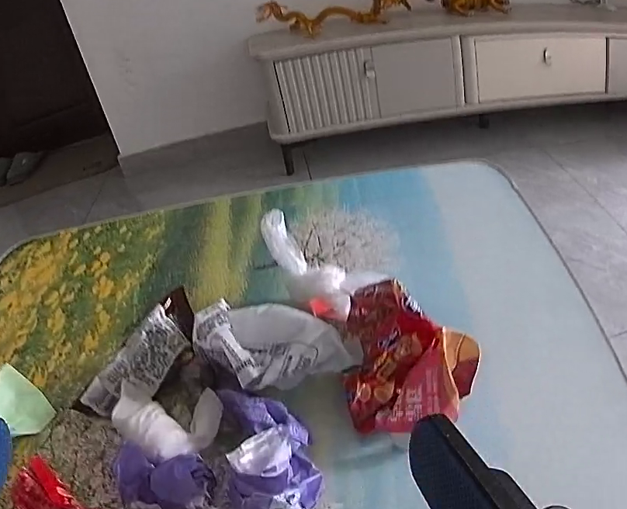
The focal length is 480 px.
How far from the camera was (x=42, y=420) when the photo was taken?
28.5cm

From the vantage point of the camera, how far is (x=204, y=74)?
1557 millimetres

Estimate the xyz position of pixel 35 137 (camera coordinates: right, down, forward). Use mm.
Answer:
(-1442, -651, 2173)

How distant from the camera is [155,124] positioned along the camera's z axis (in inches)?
65.14

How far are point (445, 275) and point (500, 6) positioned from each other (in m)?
1.453

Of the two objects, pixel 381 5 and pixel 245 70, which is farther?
pixel 245 70

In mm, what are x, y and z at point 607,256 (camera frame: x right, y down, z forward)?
(731, -7, 1013)

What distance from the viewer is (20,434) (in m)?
0.280

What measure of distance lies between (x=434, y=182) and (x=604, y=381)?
0.260m

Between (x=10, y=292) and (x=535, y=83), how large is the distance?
1.592 meters

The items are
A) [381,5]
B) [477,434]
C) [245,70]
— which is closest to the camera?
[477,434]

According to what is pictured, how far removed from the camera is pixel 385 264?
378 millimetres

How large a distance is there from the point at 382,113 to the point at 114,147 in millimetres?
1275

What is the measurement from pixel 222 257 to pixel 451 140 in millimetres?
1327

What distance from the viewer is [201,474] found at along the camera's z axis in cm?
21.8

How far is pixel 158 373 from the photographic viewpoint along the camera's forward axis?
11.52 inches

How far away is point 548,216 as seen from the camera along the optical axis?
116.7cm

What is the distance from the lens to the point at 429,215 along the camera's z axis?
1.377 feet

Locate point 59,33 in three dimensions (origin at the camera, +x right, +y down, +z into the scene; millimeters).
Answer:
(-1150, -1091, 1872)

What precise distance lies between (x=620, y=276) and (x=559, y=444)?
0.934 meters

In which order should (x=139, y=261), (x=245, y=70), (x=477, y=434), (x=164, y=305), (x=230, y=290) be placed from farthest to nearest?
(x=245, y=70) > (x=139, y=261) > (x=230, y=290) > (x=164, y=305) > (x=477, y=434)

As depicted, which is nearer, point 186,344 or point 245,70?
point 186,344

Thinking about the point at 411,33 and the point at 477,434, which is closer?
the point at 477,434
